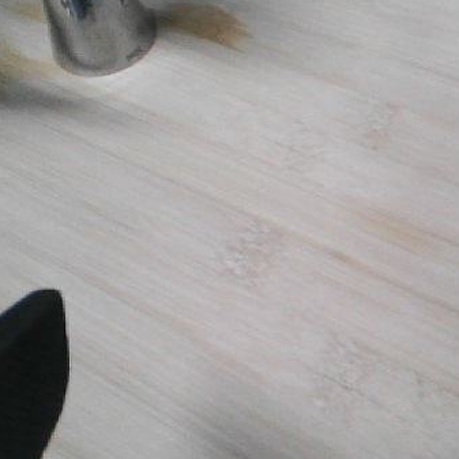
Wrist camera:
up or down, gripper frame, gripper line to the jigger @ (x=101, y=26), how far
Answer in a sentence.
The TCP, moving up or down in the tool frame to center on the jigger @ (x=101, y=26), needs to go 2.9cm up.

need to line the fingers up with the jigger @ (x=101, y=26), which way, left or right? Answer in a sentence.
In this image, the jigger @ (x=101, y=26) sits on the gripper's left.

How far should I advance the hand so its fingertips are level with the jigger @ (x=101, y=26)? Answer in a sentence.
Counting only the direction the gripper points, the jigger @ (x=101, y=26) is ahead of the jaw tips by 13.9cm.

